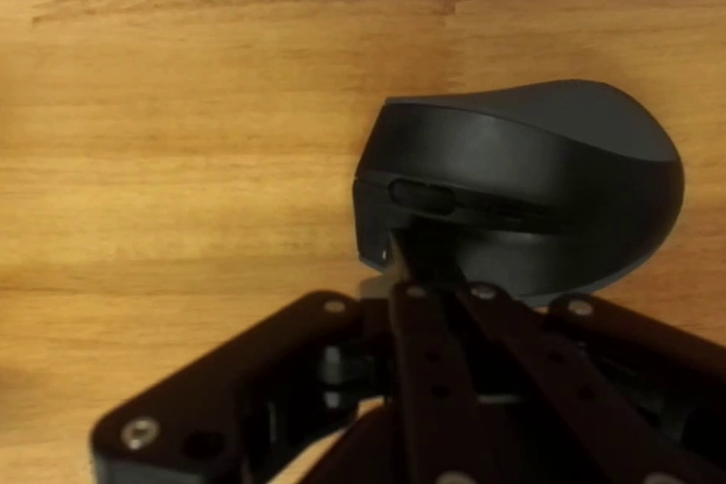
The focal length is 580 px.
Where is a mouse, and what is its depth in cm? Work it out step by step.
Position in the image: (534, 175)
Edge pixels: (354, 213), (683, 179)
Size in the image = sqrt((683 - 354)^2 + (213 - 179)^2) = 331 px
True size: about 9.7 cm
Distance = focal length * true size / size in the image = 580 * 9.7 / 331 = 17.0 cm
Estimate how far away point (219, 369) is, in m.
0.100
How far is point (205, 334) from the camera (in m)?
0.208
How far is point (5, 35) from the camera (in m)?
0.182
